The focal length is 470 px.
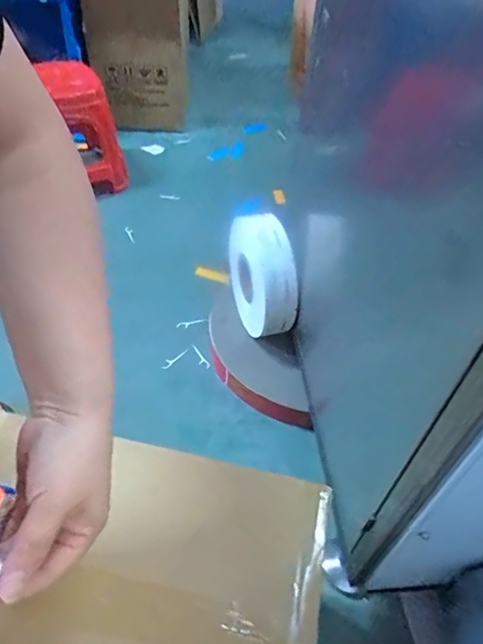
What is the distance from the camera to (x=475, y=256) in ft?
1.713

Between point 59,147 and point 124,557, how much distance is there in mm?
358

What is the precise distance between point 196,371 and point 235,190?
0.948 m

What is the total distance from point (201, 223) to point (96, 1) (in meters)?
0.893

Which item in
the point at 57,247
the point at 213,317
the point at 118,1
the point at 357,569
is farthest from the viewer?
the point at 118,1

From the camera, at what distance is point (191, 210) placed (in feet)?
5.891

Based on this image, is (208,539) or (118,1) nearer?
(208,539)

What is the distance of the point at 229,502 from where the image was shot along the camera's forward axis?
469 mm

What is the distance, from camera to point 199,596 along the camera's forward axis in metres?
0.419

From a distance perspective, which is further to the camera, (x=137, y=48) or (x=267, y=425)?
(x=137, y=48)

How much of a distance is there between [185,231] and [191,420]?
1020mm

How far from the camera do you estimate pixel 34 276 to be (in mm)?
311

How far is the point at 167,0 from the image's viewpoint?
163.4cm

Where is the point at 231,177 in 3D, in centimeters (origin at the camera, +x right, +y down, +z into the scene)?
(-3.7, -53.8, 173.4)

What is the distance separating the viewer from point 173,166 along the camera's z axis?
1792mm

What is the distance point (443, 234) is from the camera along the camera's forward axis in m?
0.613

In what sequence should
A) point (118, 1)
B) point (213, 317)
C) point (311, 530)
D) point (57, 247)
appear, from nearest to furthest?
point (57, 247)
point (311, 530)
point (213, 317)
point (118, 1)

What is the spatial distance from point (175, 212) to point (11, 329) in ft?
5.008

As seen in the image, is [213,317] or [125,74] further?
[125,74]

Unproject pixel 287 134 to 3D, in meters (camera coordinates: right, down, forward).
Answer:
(0.172, -0.705, 1.757)

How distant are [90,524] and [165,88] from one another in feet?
5.643

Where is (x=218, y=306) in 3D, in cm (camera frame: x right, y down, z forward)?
(-5.1, -3.4, 103.8)

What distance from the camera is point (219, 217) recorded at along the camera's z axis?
1.747 meters
